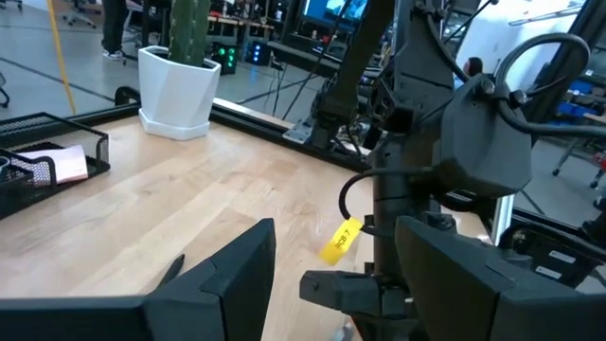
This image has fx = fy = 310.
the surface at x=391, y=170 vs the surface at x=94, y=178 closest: The surface at x=391, y=170
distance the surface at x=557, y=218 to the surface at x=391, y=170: 365 centimeters
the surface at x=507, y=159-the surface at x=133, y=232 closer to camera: The surface at x=507, y=159
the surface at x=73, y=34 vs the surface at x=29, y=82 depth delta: 188 centimeters
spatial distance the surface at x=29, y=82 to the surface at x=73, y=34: 251 centimeters
